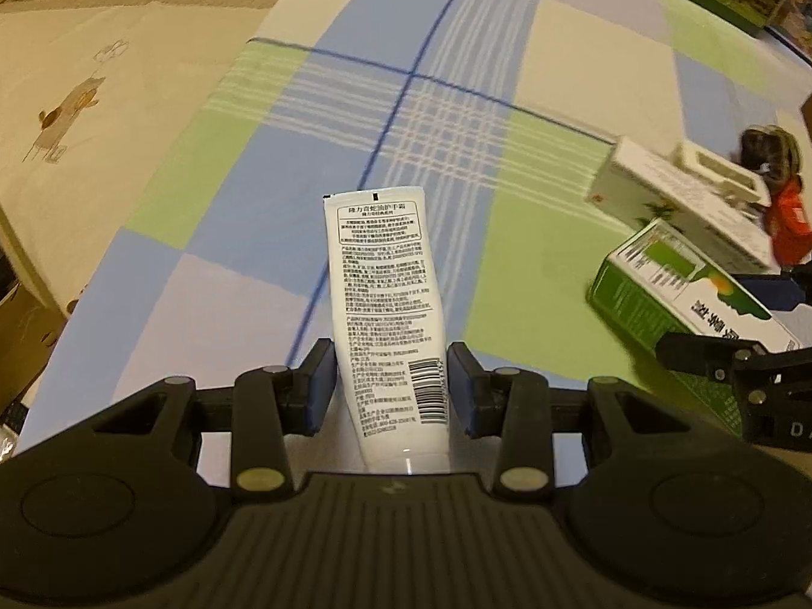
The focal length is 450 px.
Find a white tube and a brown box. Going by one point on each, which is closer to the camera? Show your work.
White tube: pixel (386, 304), depth ≈ 16.8 cm
Brown box: pixel (17, 323), depth ≈ 35.2 cm
Depths: 16.8 < 35.2
Closer: white tube
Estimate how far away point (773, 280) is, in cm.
18.0
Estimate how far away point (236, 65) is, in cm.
29.1
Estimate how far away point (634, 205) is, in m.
0.241
